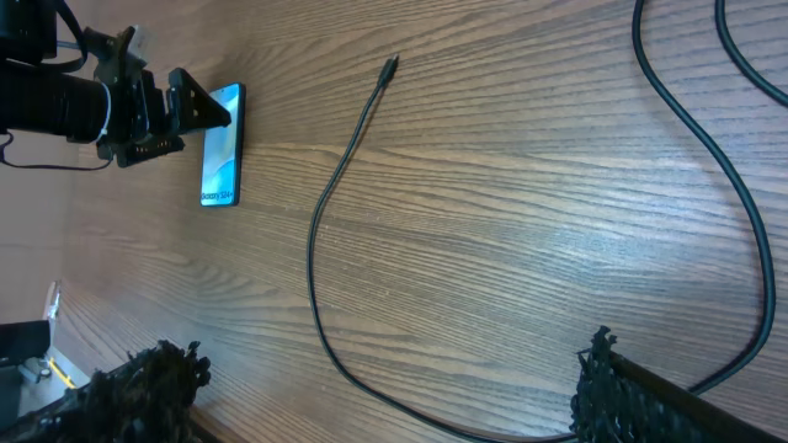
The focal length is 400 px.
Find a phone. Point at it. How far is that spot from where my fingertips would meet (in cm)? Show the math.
Where the fingertips would meet: at (389, 366), depth ≈ 9.5 cm
Phone: at (219, 195), depth ≈ 50.5 cm
Ahead = object depth - fingertip depth = 50.5 - 9.5 = 41.0 cm
Right of the fingertips ≈ -21.6 cm
Down from the fingertips ≈ -6.6 cm
Straight-line distance = √(ahead² + right² + down²) = √(41.0² + (-21.6)² + (-6.6)²) = 46.8 cm
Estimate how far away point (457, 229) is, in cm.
33.4
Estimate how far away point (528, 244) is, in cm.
30.2
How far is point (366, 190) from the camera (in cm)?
39.0
